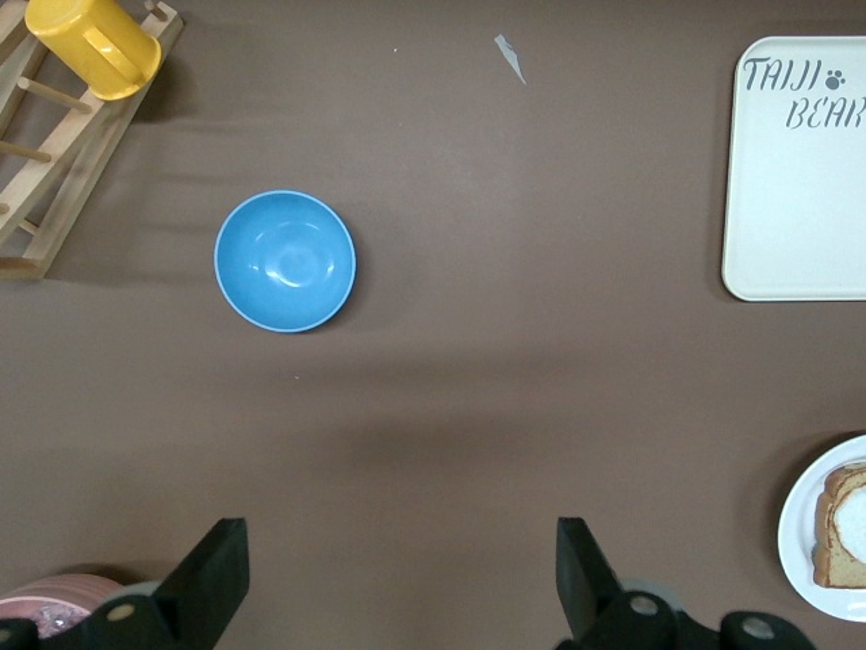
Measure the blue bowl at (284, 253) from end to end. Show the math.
True size ≈ 13.6 cm
Opposite edges: (235, 210), (336, 312)
Size in the image = √((336 − 235)² + (312 − 210)²) = 144 px
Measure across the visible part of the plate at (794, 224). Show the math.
True size ≈ 27.1 cm
Opposite edges: (794, 37), (794, 299)
Size in the image = 299 − 37 = 262 px
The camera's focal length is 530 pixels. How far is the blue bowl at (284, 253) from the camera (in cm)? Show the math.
Distance from the camera = focal length × true size / size in the image = 530 × 13.6 / 144 = 50.1 cm
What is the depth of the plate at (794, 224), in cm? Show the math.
Distance from the camera = focal length × true size / size in the image = 530 × 27.1 / 262 = 54.8 cm
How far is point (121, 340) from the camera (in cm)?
56.4
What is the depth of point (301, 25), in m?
0.52
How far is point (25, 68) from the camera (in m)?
0.50
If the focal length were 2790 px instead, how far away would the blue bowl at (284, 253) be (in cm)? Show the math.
Distance from the camera = focal length × true size / size in the image = 2790 × 13.6 / 144 = 263.5 cm
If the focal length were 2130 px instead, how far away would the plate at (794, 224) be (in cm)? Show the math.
Distance from the camera = focal length × true size / size in the image = 2130 × 27.1 / 262 = 220.3 cm
